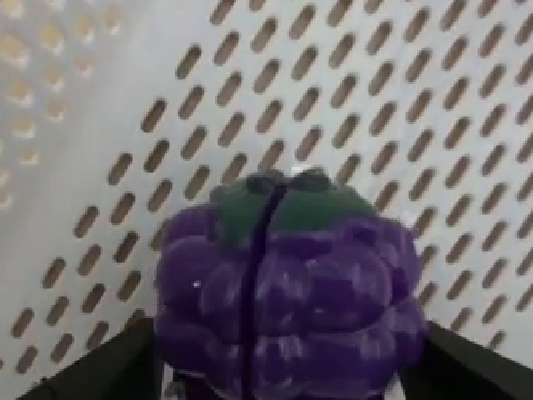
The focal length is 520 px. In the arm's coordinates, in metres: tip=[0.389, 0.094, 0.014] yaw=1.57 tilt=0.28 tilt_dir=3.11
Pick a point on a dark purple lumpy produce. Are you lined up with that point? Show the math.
Dark purple lumpy produce: at (283, 336)
Spot straight below the gripper: (277, 336)
Gap right in the image ≈ -0.002 m
Gap up in the image ≈ 0.008 m
Image right, in the arm's axes = (cos(yaw), sin(yaw)) = (cos(1.57), sin(1.57)) = (0.001, 1.000)
Image up, in the arm's axes = (-sin(yaw), cos(yaw)) = (-1.000, 0.001)
Move = gap right · image right + gap up · image up = -0.002 · (0.001, 1.000) + 0.008 · (-1.000, 0.001) = (-0.008, -0.002) m
New position = tip + move = (0.389, 0.094) + (-0.008, -0.002) = (0.381, 0.092) m
Length of the move = √((-0.008)² + (-0.002)²) = 0.008 m
Lined up (within 0.02 m)? 0.008 < 0.02, so yes
